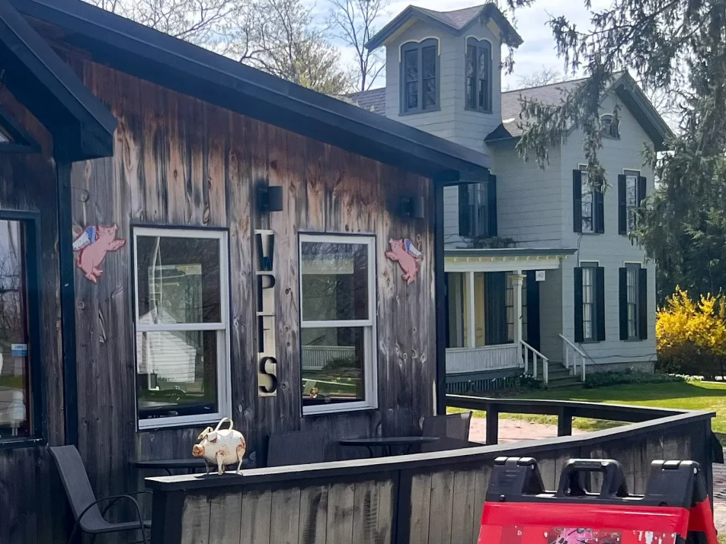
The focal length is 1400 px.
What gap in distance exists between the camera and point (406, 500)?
7959mm

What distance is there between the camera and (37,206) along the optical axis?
9.10 m

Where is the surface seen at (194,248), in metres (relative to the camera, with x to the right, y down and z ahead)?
(-1.27, -0.18, 10.51)

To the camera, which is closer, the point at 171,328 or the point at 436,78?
the point at 171,328

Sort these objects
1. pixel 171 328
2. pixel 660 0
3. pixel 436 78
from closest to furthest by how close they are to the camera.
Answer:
pixel 171 328 < pixel 660 0 < pixel 436 78

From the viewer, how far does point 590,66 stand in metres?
21.2

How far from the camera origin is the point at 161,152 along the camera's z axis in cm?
1017

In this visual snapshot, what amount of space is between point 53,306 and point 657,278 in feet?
107

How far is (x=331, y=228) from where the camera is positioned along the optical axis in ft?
38.1

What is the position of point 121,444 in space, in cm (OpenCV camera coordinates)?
(-169, 122, 968)

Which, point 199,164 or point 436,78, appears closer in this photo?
point 199,164

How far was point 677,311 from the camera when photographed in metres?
38.6

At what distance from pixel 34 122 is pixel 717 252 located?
3294cm

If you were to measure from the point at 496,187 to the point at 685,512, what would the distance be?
31.5 m

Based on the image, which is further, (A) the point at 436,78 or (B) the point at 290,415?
(A) the point at 436,78

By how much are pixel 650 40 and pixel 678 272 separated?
18492 mm

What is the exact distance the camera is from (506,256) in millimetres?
32608

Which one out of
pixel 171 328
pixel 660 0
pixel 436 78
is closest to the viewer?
pixel 171 328

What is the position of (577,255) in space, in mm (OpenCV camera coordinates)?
(5036, -375, 35040)

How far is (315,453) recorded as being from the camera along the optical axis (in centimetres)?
1082

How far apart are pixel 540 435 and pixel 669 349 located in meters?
20.3

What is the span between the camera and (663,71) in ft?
69.5

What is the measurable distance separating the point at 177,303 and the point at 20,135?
1942 mm
